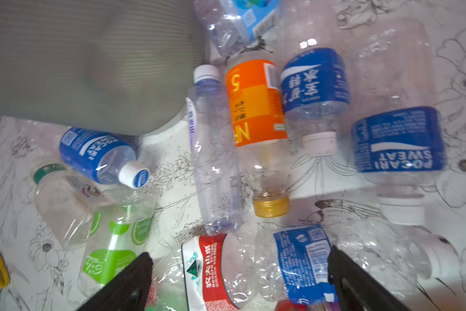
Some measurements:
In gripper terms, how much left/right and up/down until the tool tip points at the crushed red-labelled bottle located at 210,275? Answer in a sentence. You point straight at the crushed red-labelled bottle located at 210,275 after moving 3.4 cm left and 10.6 cm down.
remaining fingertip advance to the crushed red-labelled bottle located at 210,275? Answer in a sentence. Only counting the approach direction, the crushed red-labelled bottle located at 210,275 is forward of the fingertip plane by 6.2 cm.
